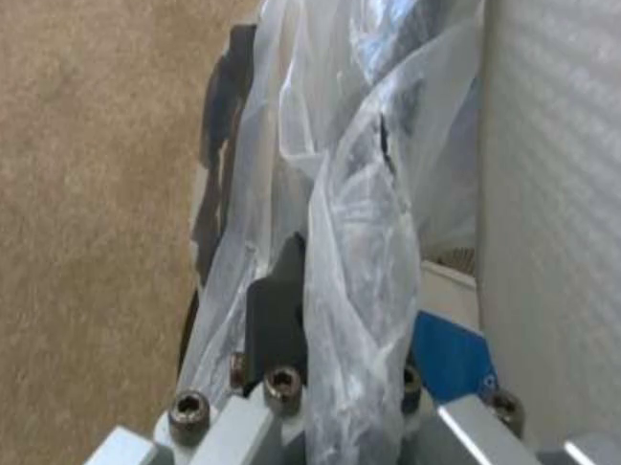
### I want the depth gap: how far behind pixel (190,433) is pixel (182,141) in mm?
411

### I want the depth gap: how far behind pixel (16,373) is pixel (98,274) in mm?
61

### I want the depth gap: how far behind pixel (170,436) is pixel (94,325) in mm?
283

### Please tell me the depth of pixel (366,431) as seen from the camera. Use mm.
92

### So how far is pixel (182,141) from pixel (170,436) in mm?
438

